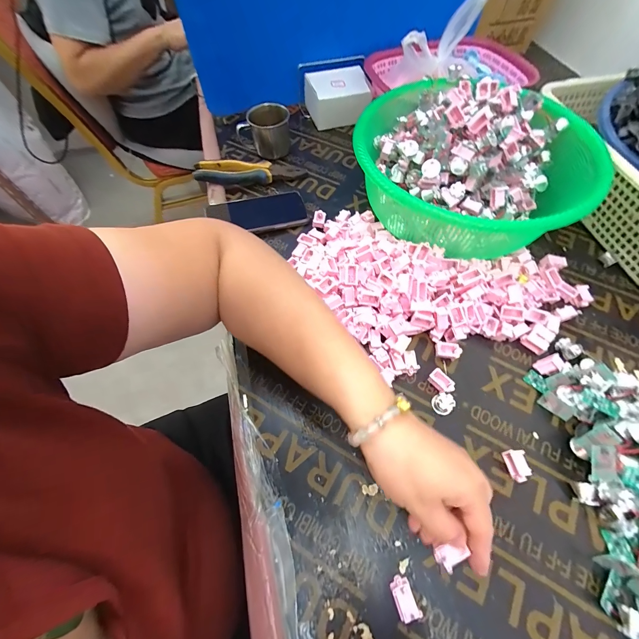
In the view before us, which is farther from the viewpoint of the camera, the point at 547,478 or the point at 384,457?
the point at 547,478

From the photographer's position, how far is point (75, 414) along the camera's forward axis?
0.201m

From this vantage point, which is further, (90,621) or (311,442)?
(311,442)

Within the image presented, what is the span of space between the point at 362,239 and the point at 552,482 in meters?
0.366

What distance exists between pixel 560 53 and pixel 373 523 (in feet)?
3.654

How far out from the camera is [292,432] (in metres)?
0.342

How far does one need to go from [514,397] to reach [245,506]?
0.332 m

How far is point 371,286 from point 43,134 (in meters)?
1.623

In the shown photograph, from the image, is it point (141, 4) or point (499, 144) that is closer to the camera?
point (499, 144)

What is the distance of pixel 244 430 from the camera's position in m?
0.342

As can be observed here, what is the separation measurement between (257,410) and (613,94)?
0.692 metres

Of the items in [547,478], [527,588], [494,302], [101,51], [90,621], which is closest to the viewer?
[90,621]

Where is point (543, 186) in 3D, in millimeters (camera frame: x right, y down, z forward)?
(333, -198, 436)

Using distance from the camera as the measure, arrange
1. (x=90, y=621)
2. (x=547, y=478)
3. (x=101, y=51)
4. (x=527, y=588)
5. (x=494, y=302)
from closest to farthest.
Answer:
1. (x=90, y=621)
2. (x=527, y=588)
3. (x=547, y=478)
4. (x=494, y=302)
5. (x=101, y=51)

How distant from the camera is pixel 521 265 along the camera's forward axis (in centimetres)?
40.7

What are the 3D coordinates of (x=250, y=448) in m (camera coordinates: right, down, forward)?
(-0.078, 0.146, 0.334)

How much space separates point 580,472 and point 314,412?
0.969ft

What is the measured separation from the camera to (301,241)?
18.01 inches

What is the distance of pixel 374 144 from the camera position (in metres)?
0.479

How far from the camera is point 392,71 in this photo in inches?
24.69

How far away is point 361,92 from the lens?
574 mm

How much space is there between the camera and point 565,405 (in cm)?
33.5

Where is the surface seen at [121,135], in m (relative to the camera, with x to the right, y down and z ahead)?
(-0.618, -0.573, 0.917)
